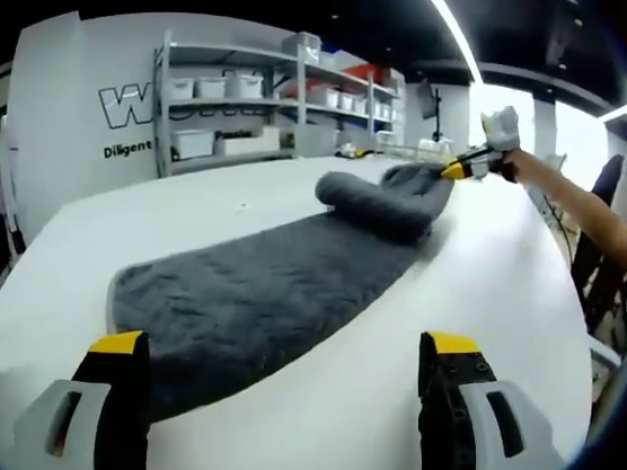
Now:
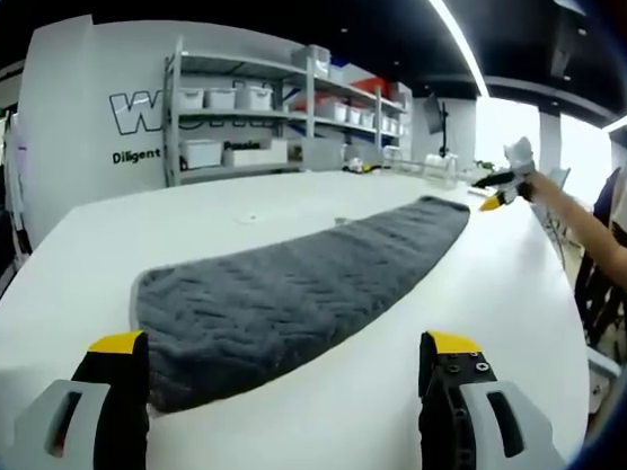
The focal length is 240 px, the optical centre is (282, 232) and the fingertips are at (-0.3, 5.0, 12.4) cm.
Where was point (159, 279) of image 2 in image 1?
[136, 276]
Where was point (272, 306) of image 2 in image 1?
[256, 300]
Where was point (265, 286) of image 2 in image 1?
[248, 280]
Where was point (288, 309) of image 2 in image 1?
[273, 303]
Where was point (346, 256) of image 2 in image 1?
[334, 243]
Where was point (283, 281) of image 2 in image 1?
[268, 273]
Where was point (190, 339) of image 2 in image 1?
[168, 341]
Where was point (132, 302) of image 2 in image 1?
[109, 302]
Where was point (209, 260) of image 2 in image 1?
[187, 254]
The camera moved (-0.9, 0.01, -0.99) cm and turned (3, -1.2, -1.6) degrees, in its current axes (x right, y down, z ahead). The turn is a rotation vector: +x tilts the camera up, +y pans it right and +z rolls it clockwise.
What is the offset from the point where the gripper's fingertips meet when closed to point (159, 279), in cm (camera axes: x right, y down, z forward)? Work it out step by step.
Match in image 1: (136, 276)
Lens distortion: too large to triangulate
Depth: about 21.9 cm
Right of the camera: about -12.6 cm
Down from the camera: about 4.8 cm
Offset = (right, down, depth) - fingertips = (-12.6, 4.8, 21.9) - (-0.3, 5.0, 12.4) = (-12.3, -0.2, 9.5) cm
Between the fingers? no
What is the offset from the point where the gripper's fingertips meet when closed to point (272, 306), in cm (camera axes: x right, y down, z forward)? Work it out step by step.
Match in image 1: (256, 300)
Lens distortion: small
Corrected for the turn = (256, 300) rotated by (-3, 1.2, 1.6) degrees = (259, 313)
Disparity in x = 259 - 272 = -13 px
Pixels from centre = 259 - 282 = -23 px
Depth = (focal length * move right - pixels from centre * move ahead) / disparity = (240 * (-0.9) - (-23) * (-0.99)) / (-13) = (-216 - 22.77) / (-13) = -238.77 / (-13) = 18.4 cm
Right of the camera: about -0.8 cm
Down from the camera: about 5.9 cm
Offset = (right, down, depth) - fingertips = (-0.8, 5.9, 18.4) - (-0.3, 5.0, 12.4) = (-0.5, 0.9, 6.0) cm
Between the fingers? no
